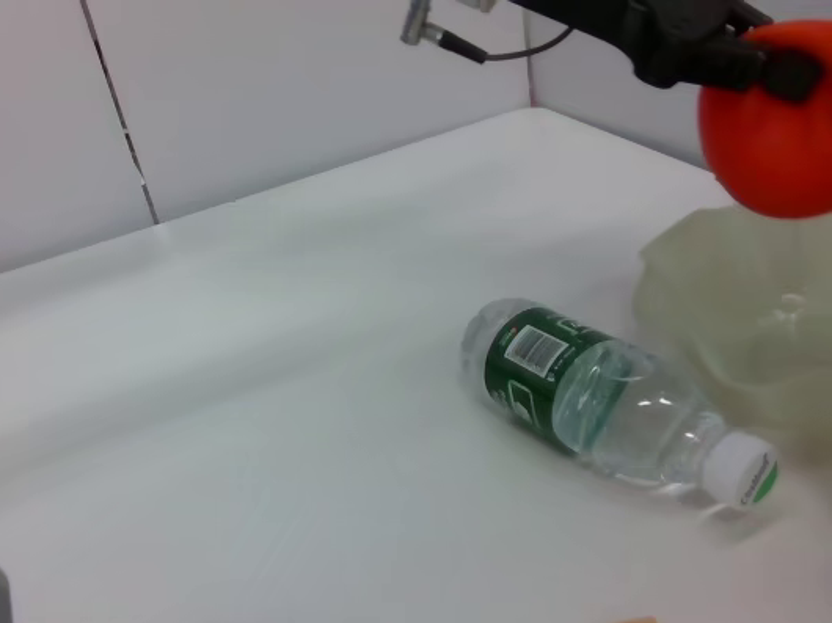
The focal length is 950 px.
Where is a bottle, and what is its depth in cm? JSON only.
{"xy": [592, 393], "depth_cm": 47.5}
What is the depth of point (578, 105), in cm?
91.9
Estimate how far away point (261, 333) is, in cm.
68.3
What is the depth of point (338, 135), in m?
0.938
